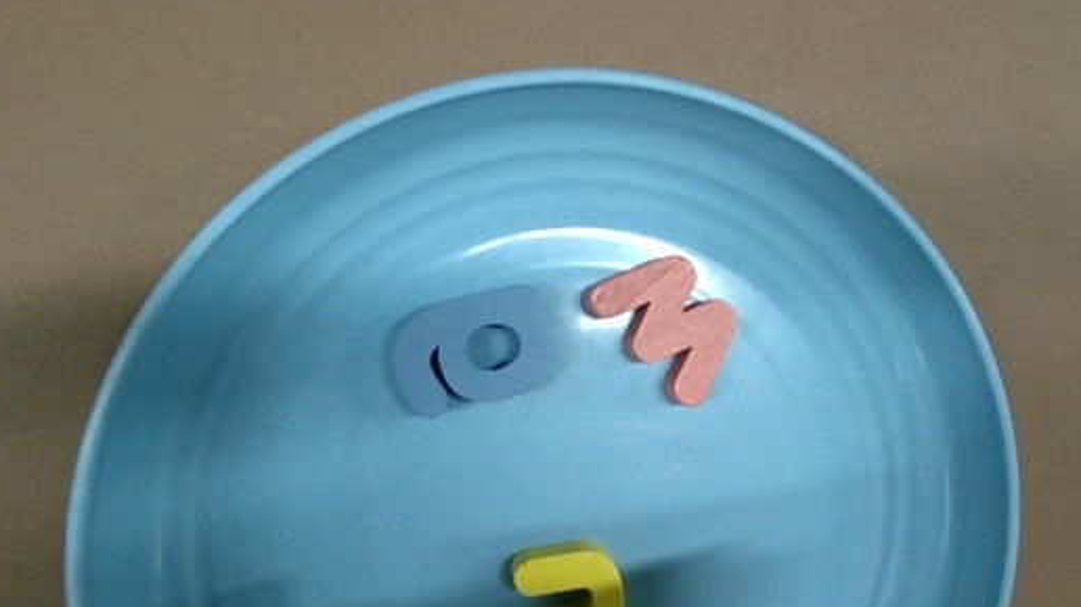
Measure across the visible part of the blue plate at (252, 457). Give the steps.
Physical size: about 19.1 cm
Opposite edges: (80, 451), (1015, 451)
Apparent size = 1015 - 80 = 935 px
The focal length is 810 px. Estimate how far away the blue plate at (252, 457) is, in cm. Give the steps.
Distance from the camera = focal length * physical size / apparent size = 810 * 19.1 / 935 = 16.5 cm
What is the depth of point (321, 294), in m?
0.167
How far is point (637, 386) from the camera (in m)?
0.187
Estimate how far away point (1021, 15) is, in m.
0.209
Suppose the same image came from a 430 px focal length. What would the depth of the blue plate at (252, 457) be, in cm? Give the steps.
Distance from the camera = focal length * physical size / apparent size = 430 * 19.1 / 935 = 8.8 cm
